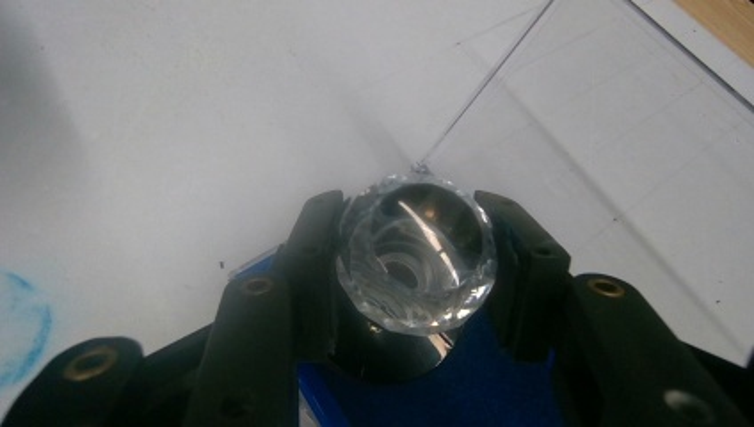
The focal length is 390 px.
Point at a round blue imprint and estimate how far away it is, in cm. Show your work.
Location: (24, 310)
Endpoints: (25, 281), (25, 376)
Size in the image = 376 - 281 = 95 px
Physical size ≈ 3.3 cm
Depth = focal length * physical size / size in the image = 390 * 3.3 / 95 = 13.5 cm
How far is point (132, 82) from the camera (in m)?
0.176
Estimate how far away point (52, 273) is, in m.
0.141
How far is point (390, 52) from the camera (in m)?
0.202
